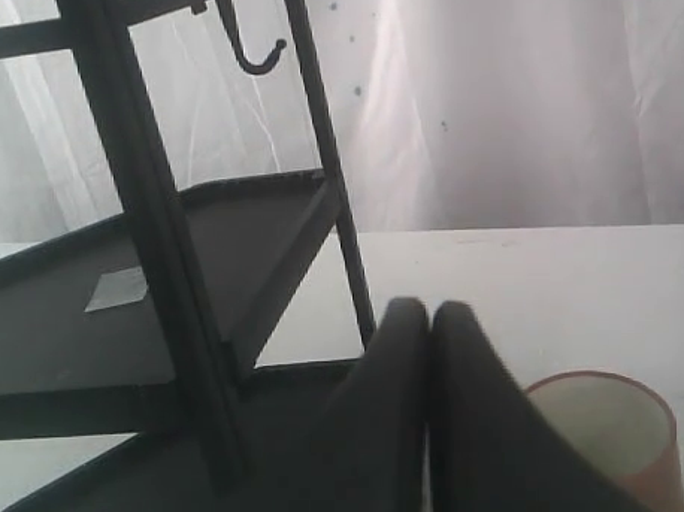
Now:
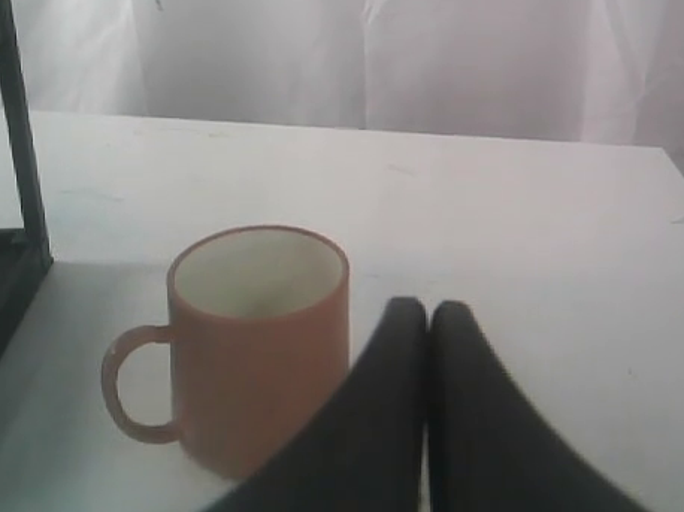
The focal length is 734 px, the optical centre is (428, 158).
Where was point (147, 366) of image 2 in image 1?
hidden
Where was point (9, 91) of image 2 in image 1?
[348, 252]
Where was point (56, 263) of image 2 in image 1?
hidden
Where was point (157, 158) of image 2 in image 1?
[460, 274]
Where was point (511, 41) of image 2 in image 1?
out of view
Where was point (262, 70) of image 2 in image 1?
[540, 172]
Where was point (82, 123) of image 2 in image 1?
[393, 242]
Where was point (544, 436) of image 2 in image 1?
on the gripper
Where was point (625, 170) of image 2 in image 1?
out of view
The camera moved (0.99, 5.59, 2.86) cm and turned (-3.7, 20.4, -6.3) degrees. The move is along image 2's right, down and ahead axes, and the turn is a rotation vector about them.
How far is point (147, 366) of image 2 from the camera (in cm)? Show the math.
Match in image 1: hidden, so can't triangulate
Estimated depth ≈ 40.9 cm
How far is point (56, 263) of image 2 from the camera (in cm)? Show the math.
Match in image 1: hidden, so can't triangulate
Estimated depth ≈ 49.4 cm
